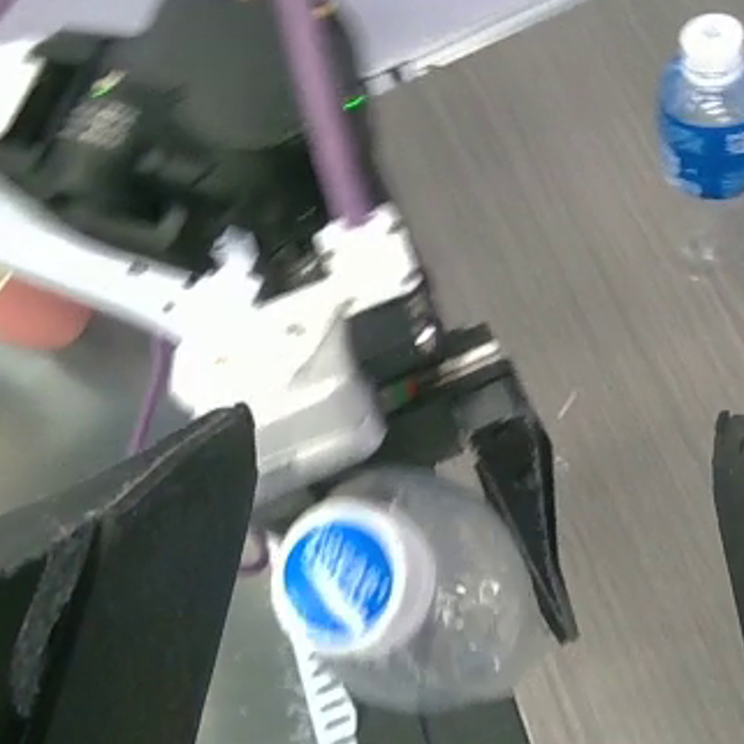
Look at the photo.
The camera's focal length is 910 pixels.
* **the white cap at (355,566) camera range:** 182 millimeters
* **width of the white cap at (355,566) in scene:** 33 millimeters
